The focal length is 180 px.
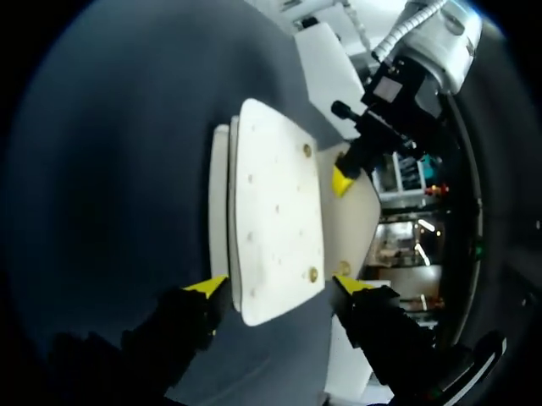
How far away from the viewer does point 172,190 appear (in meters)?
0.14

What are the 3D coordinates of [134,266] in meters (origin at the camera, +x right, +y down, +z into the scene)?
(-0.114, 0.043, 0.102)

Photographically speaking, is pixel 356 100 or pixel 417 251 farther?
pixel 417 251

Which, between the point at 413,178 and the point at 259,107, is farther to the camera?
the point at 413,178

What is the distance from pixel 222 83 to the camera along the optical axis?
185mm

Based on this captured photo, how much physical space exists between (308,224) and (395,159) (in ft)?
8.45

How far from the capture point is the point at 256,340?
195 mm

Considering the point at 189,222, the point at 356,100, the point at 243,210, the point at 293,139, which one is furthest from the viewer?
the point at 356,100

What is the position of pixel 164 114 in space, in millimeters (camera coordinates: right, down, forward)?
(-110, -91, 127)

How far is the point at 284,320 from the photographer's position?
250 mm

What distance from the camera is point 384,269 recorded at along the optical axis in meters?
3.36

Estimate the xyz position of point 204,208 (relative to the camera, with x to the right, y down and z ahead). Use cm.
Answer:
(-7.3, -0.2, 16.5)

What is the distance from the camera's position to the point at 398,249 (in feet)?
10.32

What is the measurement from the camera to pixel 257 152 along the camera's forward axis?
0.488 ft

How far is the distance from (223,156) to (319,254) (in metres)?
0.16

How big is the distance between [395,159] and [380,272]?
2590mm

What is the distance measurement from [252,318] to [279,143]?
0.536ft

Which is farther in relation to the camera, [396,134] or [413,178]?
[413,178]

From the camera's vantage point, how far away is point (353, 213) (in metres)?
0.21

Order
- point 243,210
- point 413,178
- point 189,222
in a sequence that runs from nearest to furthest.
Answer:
point 243,210, point 189,222, point 413,178

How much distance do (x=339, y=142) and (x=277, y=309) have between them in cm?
59.4

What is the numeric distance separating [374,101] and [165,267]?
257mm

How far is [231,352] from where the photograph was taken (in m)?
0.16
